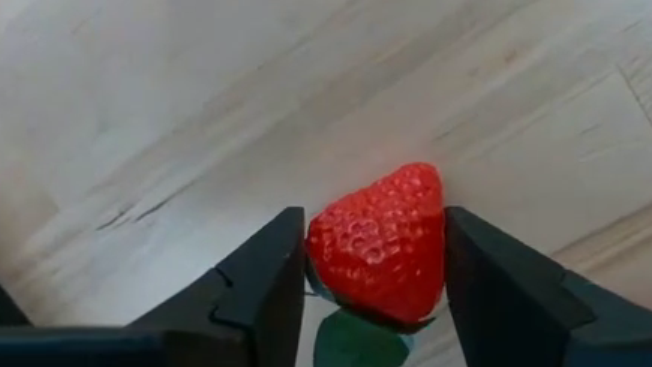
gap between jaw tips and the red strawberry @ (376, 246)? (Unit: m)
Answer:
Around 0.012 metres, I'd say.
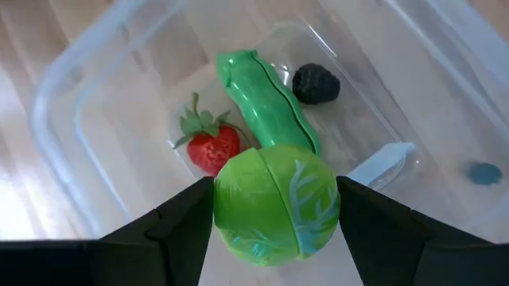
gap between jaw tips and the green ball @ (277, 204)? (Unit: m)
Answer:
Around 0.019 metres, I'd say.
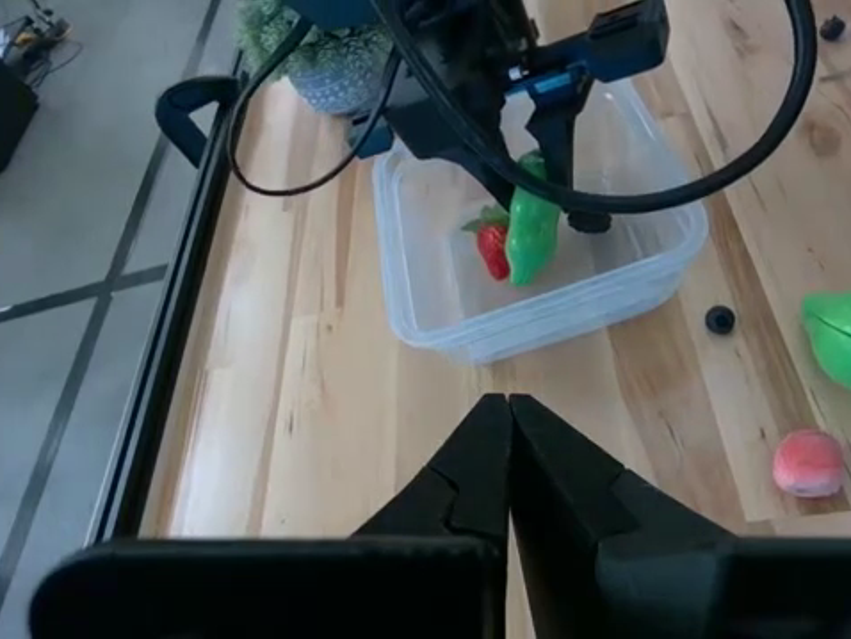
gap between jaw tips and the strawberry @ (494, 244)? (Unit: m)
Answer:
Around 0.263 metres, I'd say.
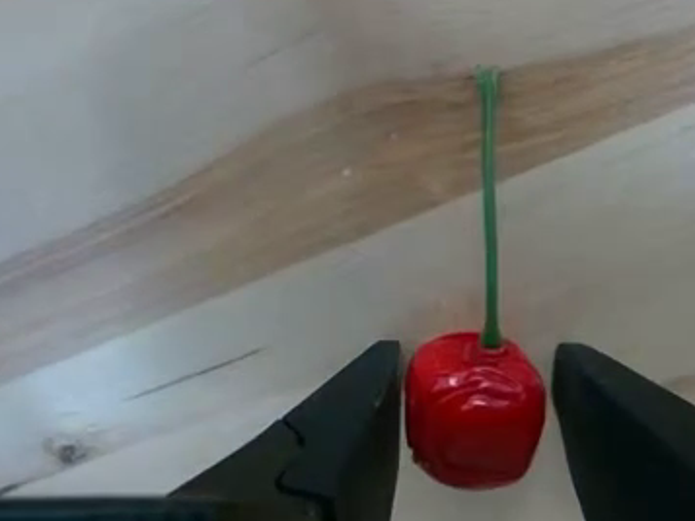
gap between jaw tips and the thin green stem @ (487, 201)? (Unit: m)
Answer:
Around 0.030 metres, I'd say.
